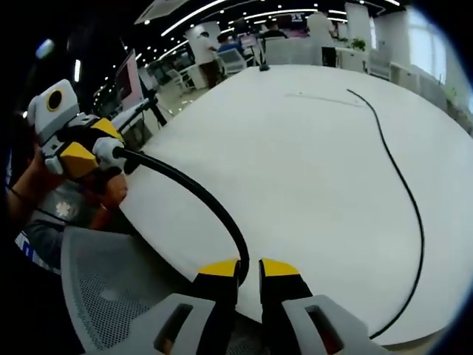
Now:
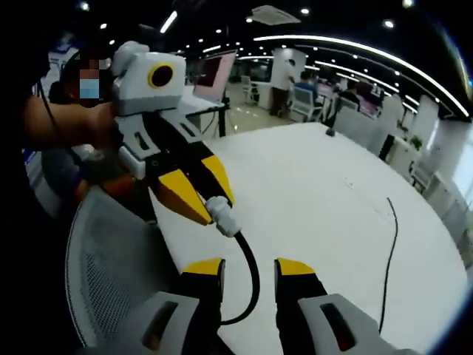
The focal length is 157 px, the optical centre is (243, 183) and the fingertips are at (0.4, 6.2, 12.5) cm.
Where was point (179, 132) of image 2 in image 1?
[79, 124]
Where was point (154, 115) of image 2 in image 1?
[64, 129]
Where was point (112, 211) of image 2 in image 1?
[91, 239]
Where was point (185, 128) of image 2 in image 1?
[84, 119]
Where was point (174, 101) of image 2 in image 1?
[73, 111]
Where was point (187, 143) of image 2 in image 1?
[84, 126]
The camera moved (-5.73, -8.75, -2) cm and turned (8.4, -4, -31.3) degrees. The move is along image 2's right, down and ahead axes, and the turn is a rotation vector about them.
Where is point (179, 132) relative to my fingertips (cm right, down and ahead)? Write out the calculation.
In image 1: (79, 124)
Lens distortion: too large to triangulate
Depth by eye ≈ 14.3 cm
Right of the camera ≈ -6.5 cm
Down from the camera ≈ -5.2 cm
Offset = (right, down, depth) − fingertips = (-6.5, -5.2, 14.3) − (0.4, 6.2, 12.5) = (-6.9, -11.4, 1.8) cm
Is that point where the fingertips would close? no
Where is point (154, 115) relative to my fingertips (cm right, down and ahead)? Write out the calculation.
In image 1: (64, 129)
Lens distortion: too large to triangulate
Depth by eye ≈ 13.9 cm
Right of the camera ≈ -9.7 cm
Down from the camera ≈ -7.4 cm
Offset = (right, down, depth) − fingertips = (-9.7, -7.4, 13.9) − (0.4, 6.2, 12.5) = (-10.1, -13.6, 1.4) cm
Is that point where the fingertips would close? no
